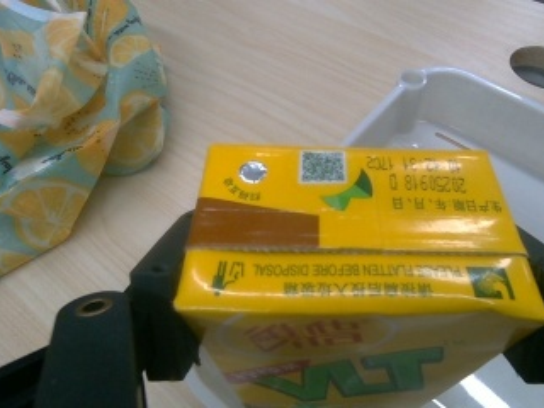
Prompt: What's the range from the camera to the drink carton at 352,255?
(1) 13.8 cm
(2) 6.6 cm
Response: (2)

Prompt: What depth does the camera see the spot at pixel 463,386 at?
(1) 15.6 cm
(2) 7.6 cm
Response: (1)

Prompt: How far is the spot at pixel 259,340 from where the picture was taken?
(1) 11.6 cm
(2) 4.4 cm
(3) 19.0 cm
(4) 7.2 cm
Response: (4)

